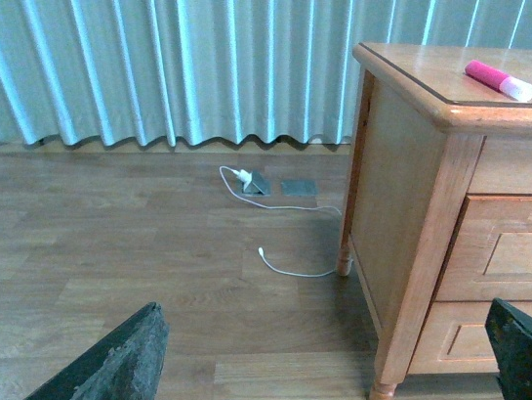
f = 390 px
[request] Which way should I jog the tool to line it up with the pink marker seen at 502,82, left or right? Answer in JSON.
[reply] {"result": "right"}
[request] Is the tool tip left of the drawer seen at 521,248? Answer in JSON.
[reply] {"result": true}
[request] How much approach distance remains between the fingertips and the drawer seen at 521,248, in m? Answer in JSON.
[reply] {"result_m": 0.314}
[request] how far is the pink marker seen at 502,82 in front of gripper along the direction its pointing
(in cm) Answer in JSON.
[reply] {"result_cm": 33.3}
